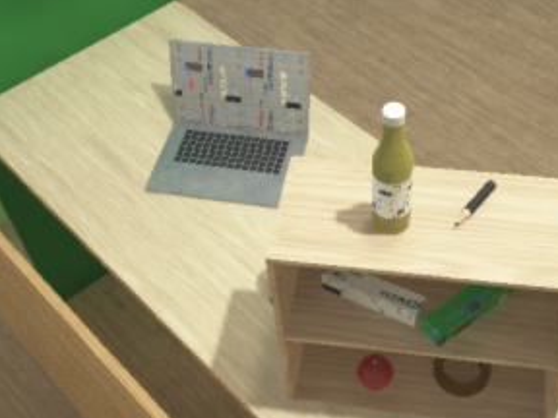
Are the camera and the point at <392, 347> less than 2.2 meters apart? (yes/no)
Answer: yes
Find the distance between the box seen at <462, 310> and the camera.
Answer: In camera coordinates, the box seen at <462, 310> has a depth of 1.38 meters.
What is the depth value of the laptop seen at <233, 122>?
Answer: The distance between the camera and the laptop seen at <233, 122> comes out to 2.07 meters.
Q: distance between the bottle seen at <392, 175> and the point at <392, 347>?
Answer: A straight line from the bottle seen at <392, 175> to the point at <392, 347> would be 0.36 meters long.
